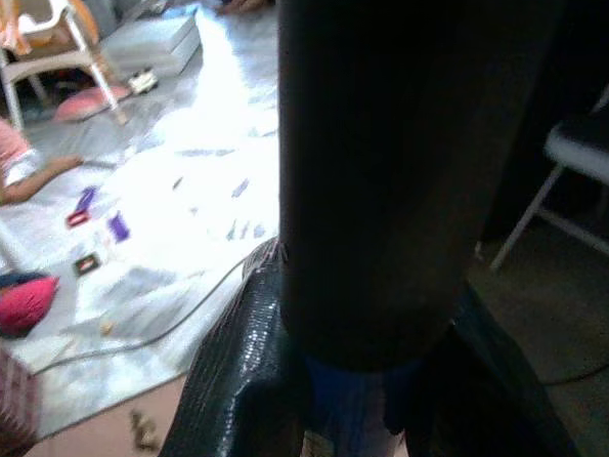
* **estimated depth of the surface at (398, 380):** 6.3 centimeters.
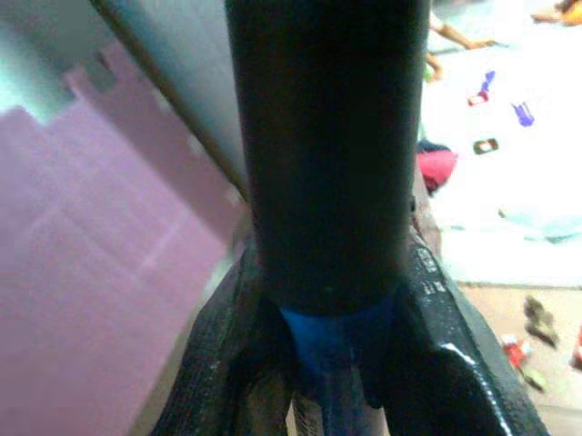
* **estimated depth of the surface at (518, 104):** 121.8 centimeters.
